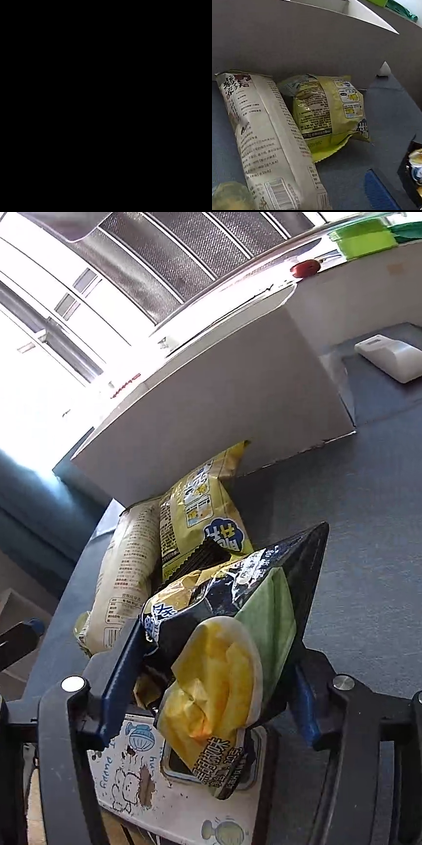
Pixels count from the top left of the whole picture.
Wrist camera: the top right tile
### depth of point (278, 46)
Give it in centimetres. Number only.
22.8

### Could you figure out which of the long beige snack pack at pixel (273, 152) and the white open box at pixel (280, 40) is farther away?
white open box

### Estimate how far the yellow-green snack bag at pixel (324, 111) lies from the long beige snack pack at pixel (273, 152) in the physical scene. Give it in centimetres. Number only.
7.9

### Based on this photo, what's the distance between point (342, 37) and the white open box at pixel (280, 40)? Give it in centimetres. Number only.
8.1

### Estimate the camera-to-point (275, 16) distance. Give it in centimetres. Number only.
20.0

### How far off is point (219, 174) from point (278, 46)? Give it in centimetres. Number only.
15.7

